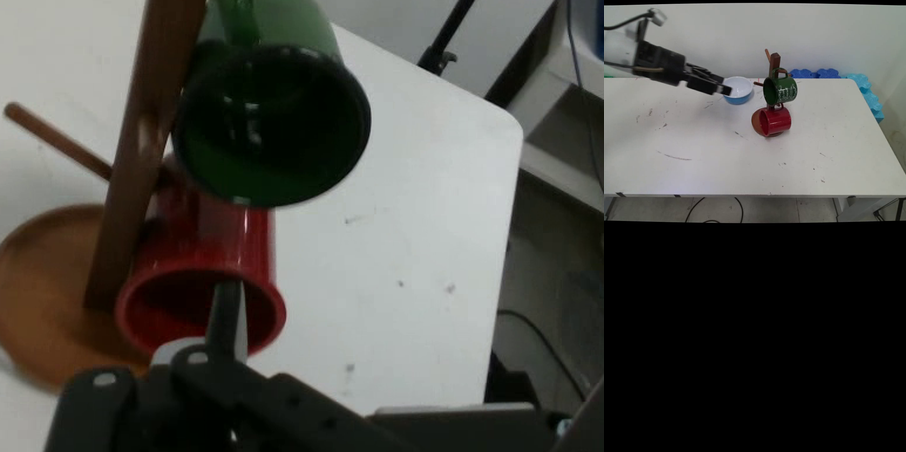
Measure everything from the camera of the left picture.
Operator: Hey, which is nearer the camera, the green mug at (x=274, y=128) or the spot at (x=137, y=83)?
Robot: The spot at (x=137, y=83).
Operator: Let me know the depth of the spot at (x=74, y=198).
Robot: 21.1 inches.
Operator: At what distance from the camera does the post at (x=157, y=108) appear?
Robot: 13.5 inches.
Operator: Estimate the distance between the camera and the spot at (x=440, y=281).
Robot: 24.2 inches.
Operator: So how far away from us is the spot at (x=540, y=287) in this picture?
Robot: 56.2 inches.
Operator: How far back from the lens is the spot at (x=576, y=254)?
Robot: 59.9 inches.
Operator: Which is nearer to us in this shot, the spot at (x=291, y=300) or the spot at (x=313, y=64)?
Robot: The spot at (x=313, y=64).
